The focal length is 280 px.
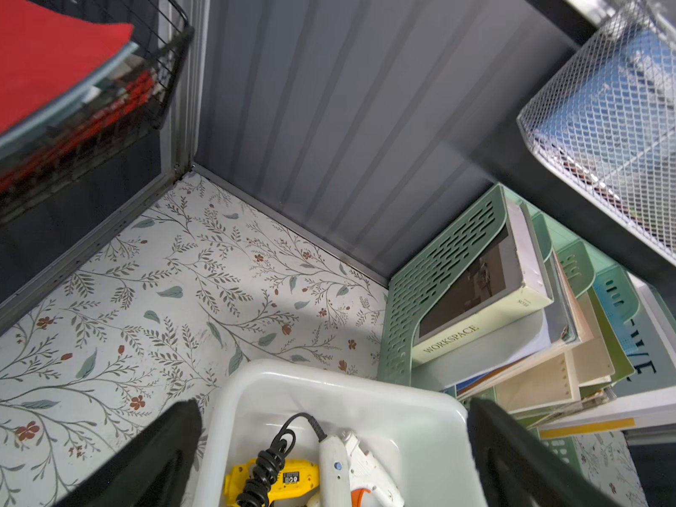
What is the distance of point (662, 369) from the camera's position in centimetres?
35.6

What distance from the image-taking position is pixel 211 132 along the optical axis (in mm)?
506

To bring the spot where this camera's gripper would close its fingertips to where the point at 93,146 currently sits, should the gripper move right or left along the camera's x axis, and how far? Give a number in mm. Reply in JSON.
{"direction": "left", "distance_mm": 130}

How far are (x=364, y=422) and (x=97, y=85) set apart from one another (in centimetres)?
41.3

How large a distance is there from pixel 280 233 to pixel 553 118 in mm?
418

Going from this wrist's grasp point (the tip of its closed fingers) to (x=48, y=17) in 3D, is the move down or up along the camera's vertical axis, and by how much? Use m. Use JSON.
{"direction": "up", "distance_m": 0.151}

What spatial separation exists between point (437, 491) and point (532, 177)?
41.5 cm

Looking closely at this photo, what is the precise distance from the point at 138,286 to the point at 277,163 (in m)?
0.29

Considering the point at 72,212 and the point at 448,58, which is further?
the point at 72,212

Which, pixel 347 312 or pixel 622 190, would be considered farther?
pixel 347 312

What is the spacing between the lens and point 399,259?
0.59 metres

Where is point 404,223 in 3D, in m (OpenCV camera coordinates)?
(0.123, -0.051, 0.530)

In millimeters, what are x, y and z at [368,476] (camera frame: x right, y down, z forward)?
(39, 270, 368)

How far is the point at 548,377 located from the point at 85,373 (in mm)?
567

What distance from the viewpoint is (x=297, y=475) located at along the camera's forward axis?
1.082 feet

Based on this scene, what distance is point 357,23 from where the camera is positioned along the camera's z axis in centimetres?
35.0

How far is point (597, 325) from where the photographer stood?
14.19 inches

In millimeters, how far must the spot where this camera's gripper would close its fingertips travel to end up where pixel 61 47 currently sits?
177

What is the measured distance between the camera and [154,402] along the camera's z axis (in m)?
0.33

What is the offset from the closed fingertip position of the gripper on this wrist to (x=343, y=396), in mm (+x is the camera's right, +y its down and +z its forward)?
(9, 102, 229)

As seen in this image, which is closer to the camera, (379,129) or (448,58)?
(448,58)

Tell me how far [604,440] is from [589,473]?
0.12 meters

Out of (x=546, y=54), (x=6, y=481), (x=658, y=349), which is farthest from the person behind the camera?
(x=658, y=349)

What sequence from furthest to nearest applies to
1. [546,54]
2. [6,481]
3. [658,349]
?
[658,349] → [546,54] → [6,481]

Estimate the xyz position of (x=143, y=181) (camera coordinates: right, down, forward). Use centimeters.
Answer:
(-34.0, -11.7, 48.4)

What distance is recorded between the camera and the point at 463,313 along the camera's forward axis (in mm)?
362

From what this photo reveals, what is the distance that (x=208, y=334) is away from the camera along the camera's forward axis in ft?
1.28
